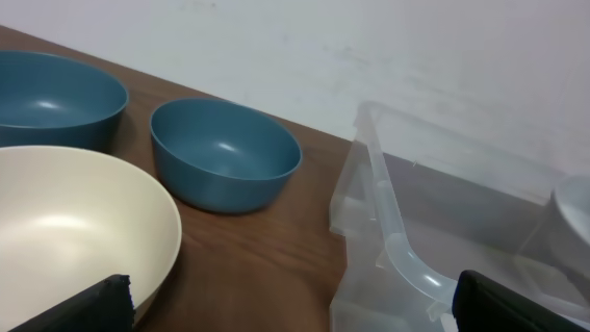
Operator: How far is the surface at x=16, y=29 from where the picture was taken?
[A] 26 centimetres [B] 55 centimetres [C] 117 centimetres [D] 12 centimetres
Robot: B
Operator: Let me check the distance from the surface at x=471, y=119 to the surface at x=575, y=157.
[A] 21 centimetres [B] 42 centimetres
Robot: A
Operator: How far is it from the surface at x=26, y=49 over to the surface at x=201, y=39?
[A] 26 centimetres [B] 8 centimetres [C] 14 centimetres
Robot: A
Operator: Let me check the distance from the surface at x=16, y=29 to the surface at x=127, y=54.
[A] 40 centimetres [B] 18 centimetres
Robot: B
